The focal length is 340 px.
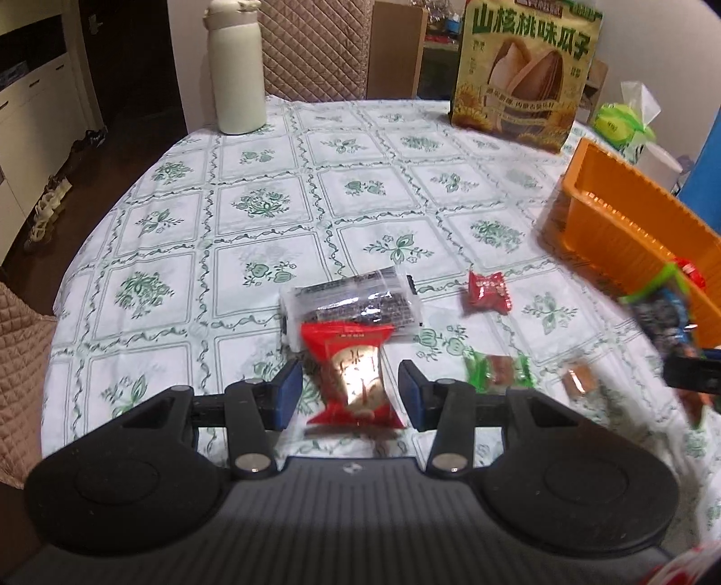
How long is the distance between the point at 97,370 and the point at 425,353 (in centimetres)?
22.6

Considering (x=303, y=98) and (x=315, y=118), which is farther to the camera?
(x=303, y=98)

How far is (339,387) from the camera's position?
0.533 ft

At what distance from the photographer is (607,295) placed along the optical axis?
247mm

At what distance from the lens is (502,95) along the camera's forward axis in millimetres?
378

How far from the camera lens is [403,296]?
0.212m

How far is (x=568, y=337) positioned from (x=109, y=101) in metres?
3.260

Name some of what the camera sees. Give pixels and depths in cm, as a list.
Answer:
- small red candy (489,293): 22.0 cm
- orange tray (600,221): 22.9 cm
- tablecloth (253,189): 31.0 cm
- green-wrapped sweet (498,371): 18.4 cm
- red-wrapped snack (356,376): 16.5 cm

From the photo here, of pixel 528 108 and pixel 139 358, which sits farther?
pixel 528 108

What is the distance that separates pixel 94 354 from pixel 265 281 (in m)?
0.143

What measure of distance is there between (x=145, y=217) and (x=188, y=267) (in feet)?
0.322

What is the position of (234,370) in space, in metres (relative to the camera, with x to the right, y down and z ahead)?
(-0.072, 0.052, 0.193)

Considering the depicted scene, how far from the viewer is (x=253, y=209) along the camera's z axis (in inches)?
11.46

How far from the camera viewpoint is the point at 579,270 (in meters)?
0.263

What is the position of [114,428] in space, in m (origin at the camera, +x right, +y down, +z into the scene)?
(-0.058, 0.035, 0.061)

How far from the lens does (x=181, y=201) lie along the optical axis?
0.296 meters

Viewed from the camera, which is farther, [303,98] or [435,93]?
[435,93]

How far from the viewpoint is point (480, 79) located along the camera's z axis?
0.369 meters
